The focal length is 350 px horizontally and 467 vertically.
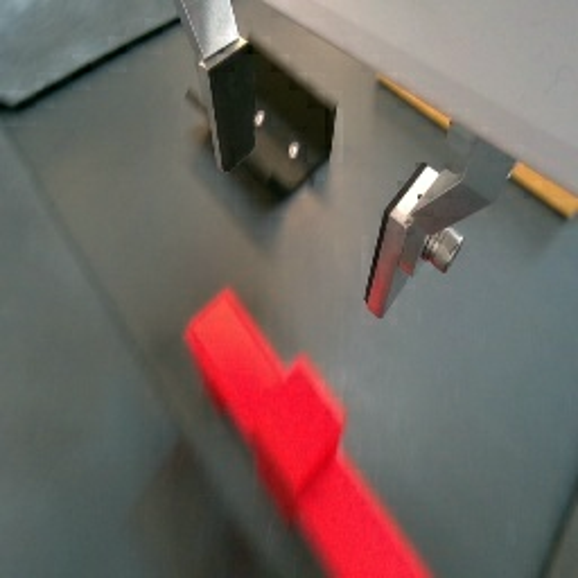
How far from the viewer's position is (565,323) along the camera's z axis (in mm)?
286

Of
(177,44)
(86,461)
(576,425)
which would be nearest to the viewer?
(86,461)

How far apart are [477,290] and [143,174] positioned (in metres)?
0.320

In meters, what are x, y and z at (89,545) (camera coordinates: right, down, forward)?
(-0.090, 0.089, 0.162)

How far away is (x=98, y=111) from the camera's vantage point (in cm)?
38.7

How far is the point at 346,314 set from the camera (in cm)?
28.7

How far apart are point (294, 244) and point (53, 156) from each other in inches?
10.23

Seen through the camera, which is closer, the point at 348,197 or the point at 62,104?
the point at 348,197

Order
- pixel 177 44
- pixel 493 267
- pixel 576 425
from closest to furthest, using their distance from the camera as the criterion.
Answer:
pixel 576 425 < pixel 493 267 < pixel 177 44

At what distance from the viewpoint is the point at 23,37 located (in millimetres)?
380

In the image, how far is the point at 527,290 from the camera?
0.984 feet

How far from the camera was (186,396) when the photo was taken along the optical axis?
25.7 cm

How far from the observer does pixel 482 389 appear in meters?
0.263

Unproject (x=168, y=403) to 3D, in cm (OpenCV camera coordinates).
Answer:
(-8.3, 6.2, 25.5)

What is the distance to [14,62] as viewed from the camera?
37.7 cm

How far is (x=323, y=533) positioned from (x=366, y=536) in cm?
2.0

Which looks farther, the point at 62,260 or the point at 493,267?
the point at 493,267

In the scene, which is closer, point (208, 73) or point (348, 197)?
point (208, 73)

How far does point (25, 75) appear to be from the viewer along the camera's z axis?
0.382 metres

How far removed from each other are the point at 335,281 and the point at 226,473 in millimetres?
143

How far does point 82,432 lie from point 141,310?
3.98 inches

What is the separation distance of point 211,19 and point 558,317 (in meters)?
0.313

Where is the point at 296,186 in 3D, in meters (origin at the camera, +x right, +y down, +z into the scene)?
(0.014, -0.074, 0.339)
